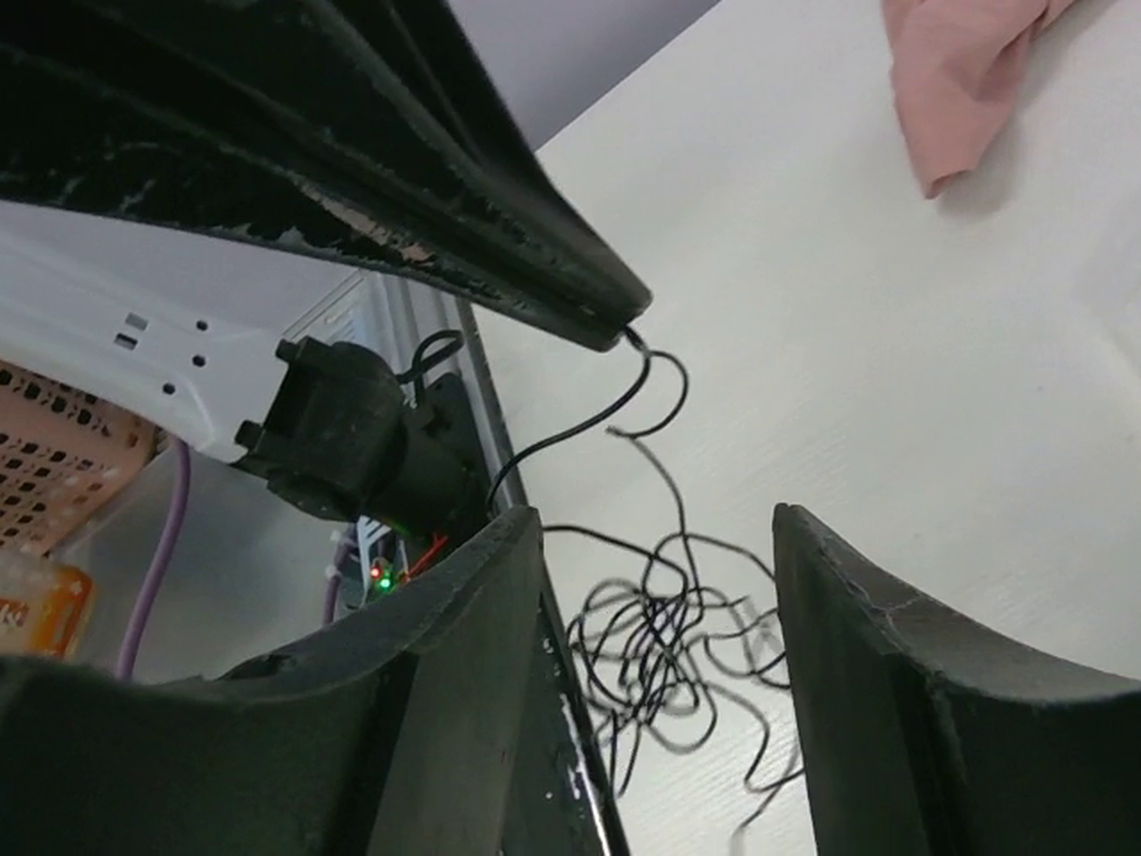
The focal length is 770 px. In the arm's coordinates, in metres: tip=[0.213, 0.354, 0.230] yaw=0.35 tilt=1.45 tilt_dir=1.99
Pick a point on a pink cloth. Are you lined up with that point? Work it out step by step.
Pink cloth: at (961, 40)
Where the gripper would land if lowered vertically: (918, 714)
Gap right in the image ≈ 0.090 m
Gap up in the image ≈ 0.315 m
Image right, in the arm's axes = (cos(yaw), sin(yaw)) = (cos(0.35), sin(0.35)) = (0.939, 0.343)
Image up, in the arm's axes = (-sin(yaw), cos(yaw)) = (-0.343, 0.939)
Move = gap right × image right + gap up × image up = 0.090 × (0.939, 0.343) + 0.315 × (-0.343, 0.939) = (-0.024, 0.327) m
New position = tip + move = (0.213, 0.354) + (-0.024, 0.327) = (0.189, 0.681) m
Distance to move = √((-0.024)² + 0.327²) = 0.328 m
Lined up (within 0.02 m)? 0.328 ≥ 0.02, so no
